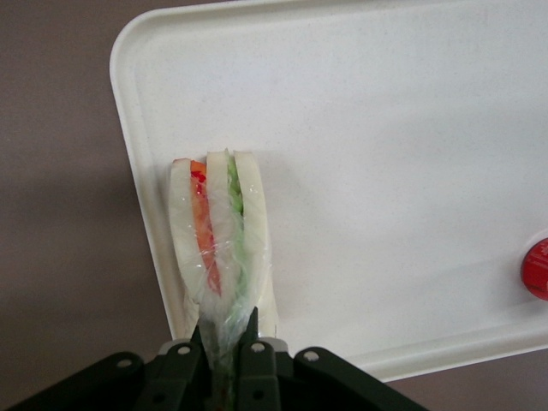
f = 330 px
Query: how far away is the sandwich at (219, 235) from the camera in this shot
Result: Estimated at 17.0 cm.
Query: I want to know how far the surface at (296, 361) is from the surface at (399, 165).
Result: It comes to 16.2 cm.
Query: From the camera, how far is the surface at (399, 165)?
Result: I'd say 22.9 cm.
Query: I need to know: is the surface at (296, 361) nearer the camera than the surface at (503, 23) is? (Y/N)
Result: Y
